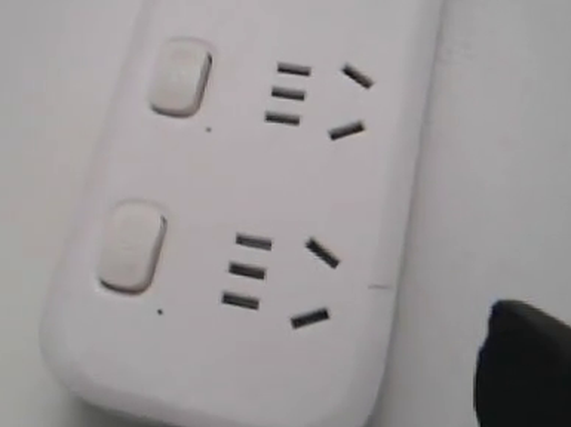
I need the depth offset of the spot at pixel (410, 406) relative to the spot at pixel (386, 349), please.
(a) 0.01 meters
(b) 0.08 meters
(c) 0.02 meters
(d) 0.04 meters
(c)
Where along the depth axis is the spot at pixel (55, 80), counting from the camera?
(a) 0.32 meters
(b) 0.20 meters
(c) 0.12 meters
(b)
I'm wondering how far the spot at pixel (109, 30) is from the spot at pixel (436, 358).
(a) 0.08 meters
(b) 0.12 meters
(b)
In this picture, how far from the camera is the spot at pixel (241, 57)?
(a) 0.17 meters
(b) 0.32 meters
(c) 0.09 meters
(a)
How long would a straight line from the spot at pixel (55, 80) to the spot at pixel (386, 349) be?
(a) 0.12 meters
(b) 0.02 meters
(c) 0.07 meters
(d) 0.04 meters
(a)
Find the distance between the spot at pixel (436, 358) and the camera.
(a) 0.17 meters
(b) 0.07 meters
(c) 0.11 meters
(d) 0.27 meters
(a)
